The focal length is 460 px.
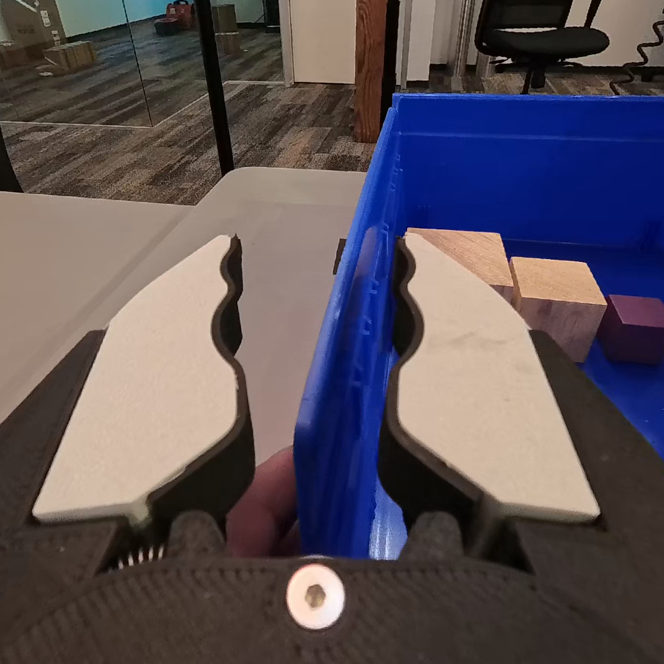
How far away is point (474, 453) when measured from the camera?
71 millimetres

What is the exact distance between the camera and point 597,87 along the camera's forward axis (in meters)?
3.373

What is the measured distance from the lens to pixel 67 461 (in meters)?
0.068

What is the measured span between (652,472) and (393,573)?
4.2 cm

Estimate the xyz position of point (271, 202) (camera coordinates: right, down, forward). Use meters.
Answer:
(-0.055, -0.119, 0.402)

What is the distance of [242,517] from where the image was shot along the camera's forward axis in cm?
15.2

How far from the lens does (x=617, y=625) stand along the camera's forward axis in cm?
5.5

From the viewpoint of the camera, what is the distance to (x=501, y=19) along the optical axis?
7.402 ft

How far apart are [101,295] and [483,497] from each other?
0.380 m

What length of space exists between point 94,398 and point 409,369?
0.053 meters

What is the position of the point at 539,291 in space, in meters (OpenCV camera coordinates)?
(0.102, -0.022, 0.230)

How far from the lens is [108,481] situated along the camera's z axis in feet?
0.217

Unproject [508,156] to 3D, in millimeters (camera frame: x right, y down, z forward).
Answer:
(121, -122, 306)

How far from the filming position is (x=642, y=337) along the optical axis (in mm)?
237

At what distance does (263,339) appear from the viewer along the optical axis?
0.887 ft
